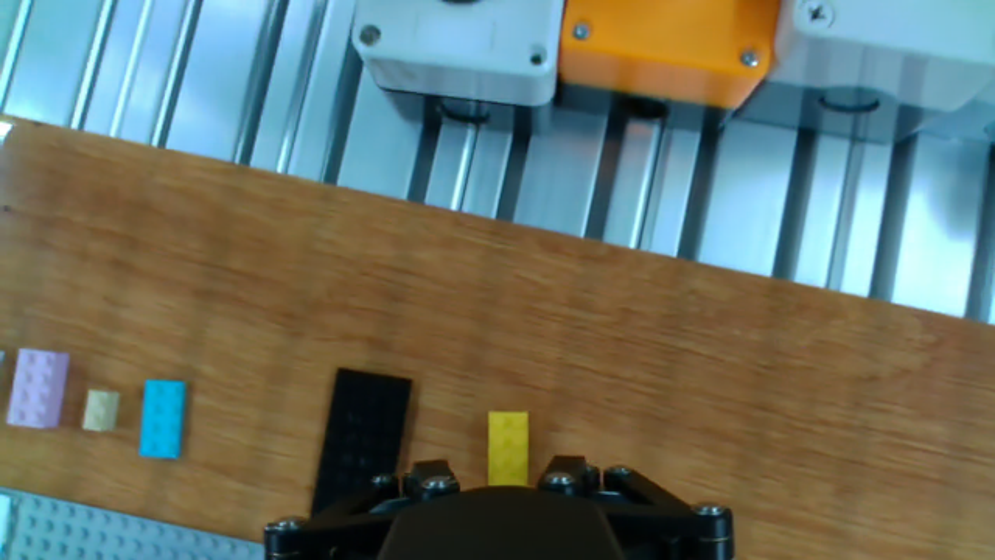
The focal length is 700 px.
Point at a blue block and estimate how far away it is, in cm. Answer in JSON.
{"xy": [164, 406], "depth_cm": 29.9}
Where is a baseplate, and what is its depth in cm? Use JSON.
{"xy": [56, 529], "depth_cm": 29.8}
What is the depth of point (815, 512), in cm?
28.6
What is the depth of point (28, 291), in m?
0.313
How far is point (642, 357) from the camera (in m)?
0.296
